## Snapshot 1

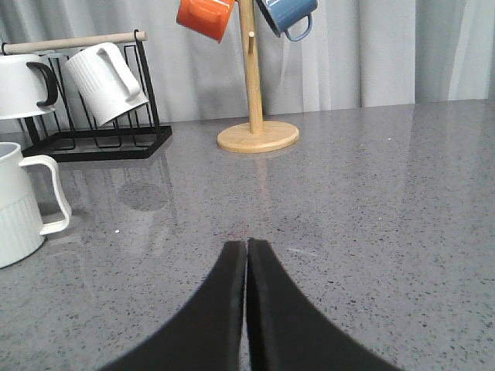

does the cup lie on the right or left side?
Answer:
left
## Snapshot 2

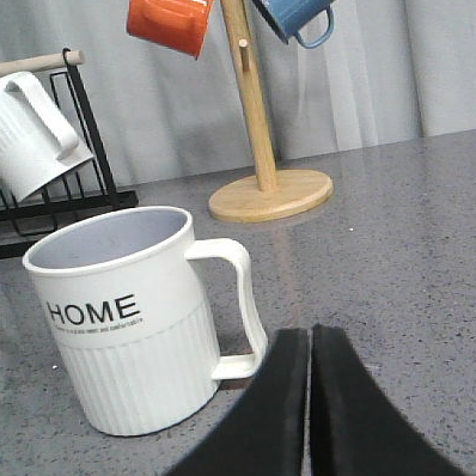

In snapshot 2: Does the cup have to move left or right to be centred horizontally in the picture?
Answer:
right
